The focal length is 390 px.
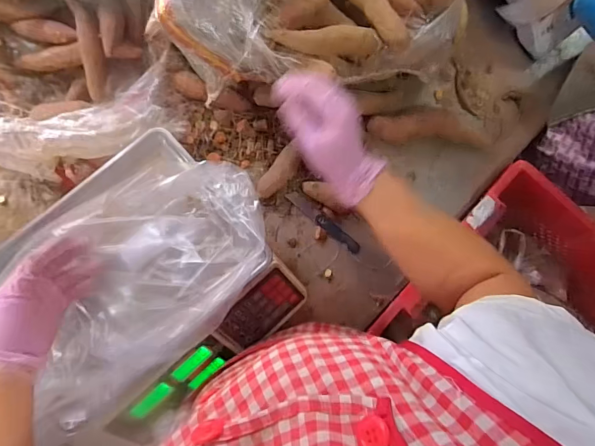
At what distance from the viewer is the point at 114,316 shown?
491 mm

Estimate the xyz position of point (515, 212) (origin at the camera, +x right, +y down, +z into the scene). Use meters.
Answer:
(0.470, -0.022, 0.820)

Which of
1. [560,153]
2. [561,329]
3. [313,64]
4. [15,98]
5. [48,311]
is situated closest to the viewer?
[561,329]

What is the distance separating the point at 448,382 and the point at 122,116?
0.54m

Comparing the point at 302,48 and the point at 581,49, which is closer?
the point at 302,48

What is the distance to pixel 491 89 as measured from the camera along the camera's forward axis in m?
0.72

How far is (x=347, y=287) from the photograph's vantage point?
660 millimetres

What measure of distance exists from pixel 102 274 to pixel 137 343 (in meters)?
0.12

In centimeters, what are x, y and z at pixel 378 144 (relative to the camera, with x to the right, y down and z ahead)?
(13.8, -13.3, 66.1)

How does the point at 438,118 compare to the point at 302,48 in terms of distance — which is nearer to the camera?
the point at 302,48

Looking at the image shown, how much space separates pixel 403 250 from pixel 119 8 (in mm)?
526

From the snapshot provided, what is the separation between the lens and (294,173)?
659mm

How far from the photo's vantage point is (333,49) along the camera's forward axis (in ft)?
1.80

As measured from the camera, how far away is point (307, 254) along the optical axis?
0.66 metres

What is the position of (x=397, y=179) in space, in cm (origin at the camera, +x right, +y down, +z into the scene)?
(17.2, -7.4, 66.6)

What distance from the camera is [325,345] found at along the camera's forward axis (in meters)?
0.32

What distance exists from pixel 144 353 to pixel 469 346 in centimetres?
36.4

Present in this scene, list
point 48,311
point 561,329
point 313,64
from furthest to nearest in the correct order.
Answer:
point 313,64 → point 48,311 → point 561,329

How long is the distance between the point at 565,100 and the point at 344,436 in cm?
72.8

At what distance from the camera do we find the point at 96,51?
1.945 feet

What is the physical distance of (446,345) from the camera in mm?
257

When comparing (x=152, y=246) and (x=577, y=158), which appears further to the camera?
(x=577, y=158)

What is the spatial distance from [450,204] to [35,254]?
0.60m
